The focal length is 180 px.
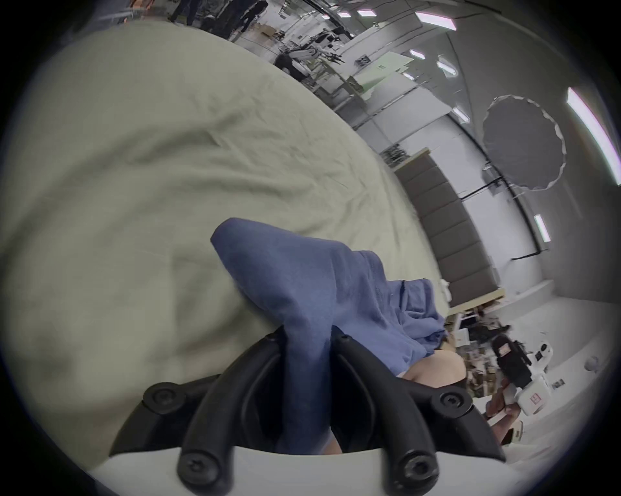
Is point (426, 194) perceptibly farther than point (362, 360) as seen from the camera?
Yes

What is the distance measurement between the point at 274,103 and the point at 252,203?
1.056 feet

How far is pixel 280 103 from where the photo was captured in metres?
0.348

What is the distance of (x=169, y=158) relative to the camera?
11.8cm

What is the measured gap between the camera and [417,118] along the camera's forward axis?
2140 millimetres

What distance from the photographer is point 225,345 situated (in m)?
0.102

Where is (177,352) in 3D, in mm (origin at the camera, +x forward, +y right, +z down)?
(78, -79, 61)

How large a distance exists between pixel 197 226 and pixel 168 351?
90 mm

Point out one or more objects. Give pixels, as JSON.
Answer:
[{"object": "cloth", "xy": [301, 284]}]

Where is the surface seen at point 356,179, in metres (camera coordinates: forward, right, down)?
(0.452, 0.121, -0.183)

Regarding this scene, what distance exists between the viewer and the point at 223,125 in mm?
181

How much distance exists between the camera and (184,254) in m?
0.106

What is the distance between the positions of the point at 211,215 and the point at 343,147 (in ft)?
1.721

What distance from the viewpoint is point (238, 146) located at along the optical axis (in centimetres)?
18.6

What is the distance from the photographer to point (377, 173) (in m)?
0.760

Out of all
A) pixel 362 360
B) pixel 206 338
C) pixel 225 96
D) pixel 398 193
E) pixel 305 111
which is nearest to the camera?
pixel 362 360

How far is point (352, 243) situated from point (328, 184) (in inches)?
4.58

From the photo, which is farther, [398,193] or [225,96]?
[398,193]
